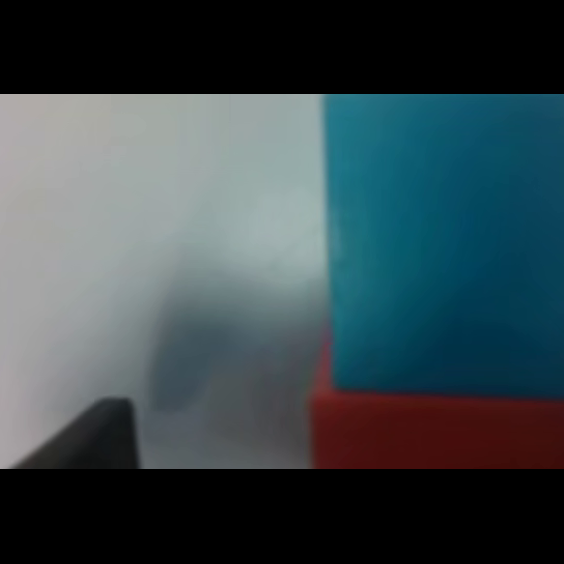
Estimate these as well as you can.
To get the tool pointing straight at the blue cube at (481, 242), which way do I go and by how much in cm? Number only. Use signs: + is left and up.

-2, 5

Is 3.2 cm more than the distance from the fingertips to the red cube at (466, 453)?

Nope.

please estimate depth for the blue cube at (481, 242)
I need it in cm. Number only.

8

